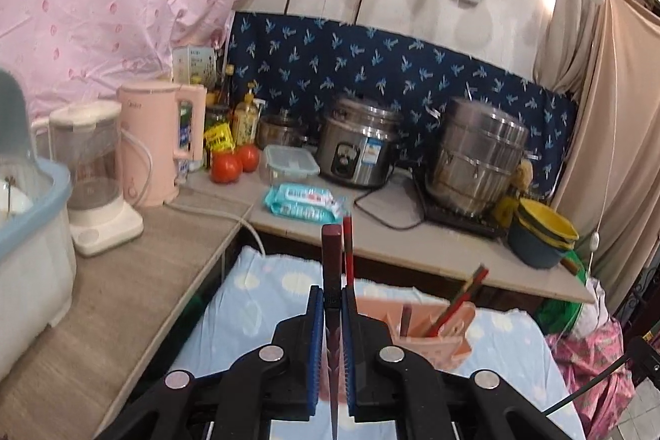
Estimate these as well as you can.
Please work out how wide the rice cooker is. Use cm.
My estimate is 23.9 cm.
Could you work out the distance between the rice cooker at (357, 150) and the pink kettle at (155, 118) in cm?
Best guess: 55.6 cm.
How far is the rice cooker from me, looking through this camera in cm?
Looks like 86.8 cm.
